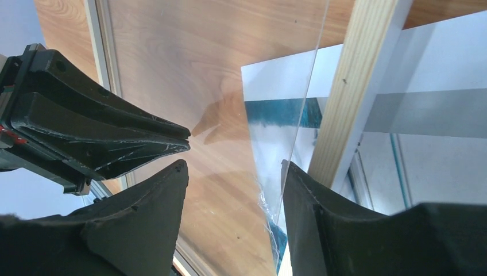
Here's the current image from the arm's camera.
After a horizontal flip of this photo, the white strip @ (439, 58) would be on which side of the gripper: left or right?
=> Left.
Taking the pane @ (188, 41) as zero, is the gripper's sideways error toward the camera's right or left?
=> Right.
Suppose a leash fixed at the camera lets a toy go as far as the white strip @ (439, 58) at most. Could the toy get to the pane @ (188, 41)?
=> No.
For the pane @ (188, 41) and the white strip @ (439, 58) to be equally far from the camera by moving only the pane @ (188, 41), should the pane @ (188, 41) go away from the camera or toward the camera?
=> Toward the camera.
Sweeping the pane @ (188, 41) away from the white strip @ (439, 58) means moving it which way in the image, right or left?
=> Left.
